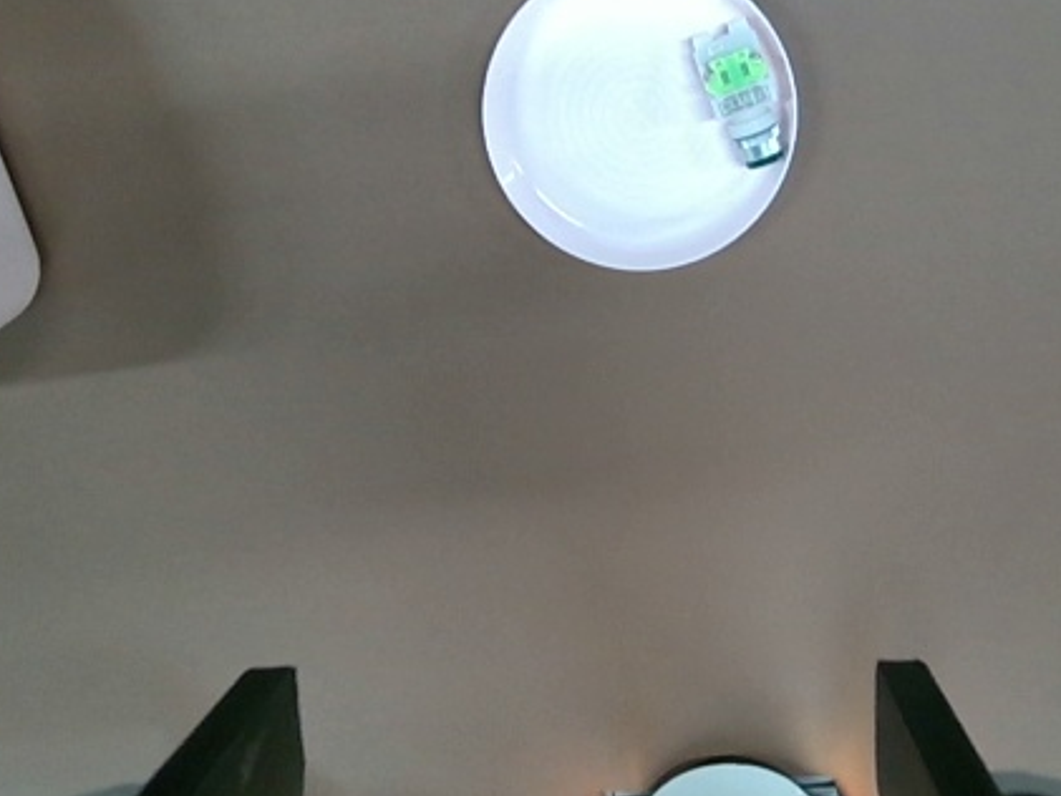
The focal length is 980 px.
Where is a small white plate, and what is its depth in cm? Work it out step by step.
Location: (611, 152)
Edge pixels: (499, 42), (779, 182)
Size in the image = √((779 − 499)² + (182 − 42)²) = 313 px
True size ≈ 18.2 cm
Distance from the camera = focal length × true size ÷ size in the image = 980 × 18.2 ÷ 313 = 57.0 cm
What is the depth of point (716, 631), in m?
0.723
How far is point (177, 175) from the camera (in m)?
0.605
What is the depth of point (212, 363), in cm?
65.1
